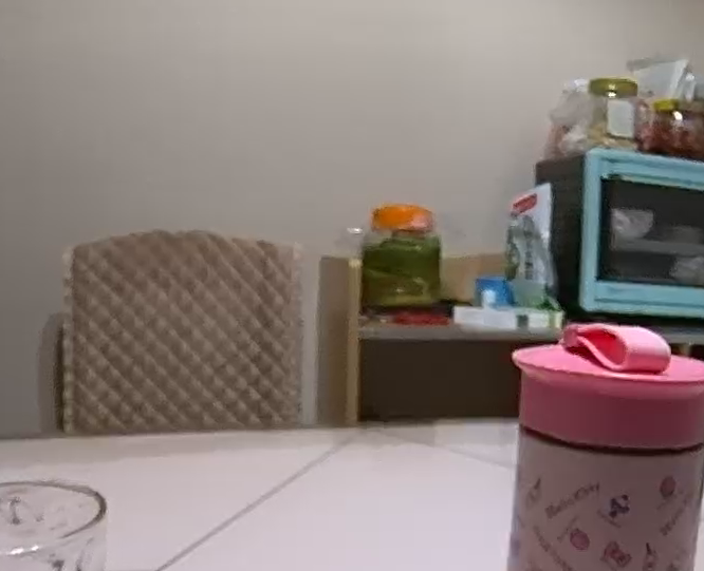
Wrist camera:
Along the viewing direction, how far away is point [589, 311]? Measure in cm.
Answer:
131.1 cm.
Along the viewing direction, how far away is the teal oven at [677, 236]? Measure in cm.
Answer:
136.0 cm.
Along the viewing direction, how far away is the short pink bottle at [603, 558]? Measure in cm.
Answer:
28.6 cm.
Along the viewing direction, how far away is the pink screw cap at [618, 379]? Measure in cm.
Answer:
28.4 cm.
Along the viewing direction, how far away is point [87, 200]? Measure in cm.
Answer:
145.8 cm.
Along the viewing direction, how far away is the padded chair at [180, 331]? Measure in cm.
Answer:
135.0 cm.
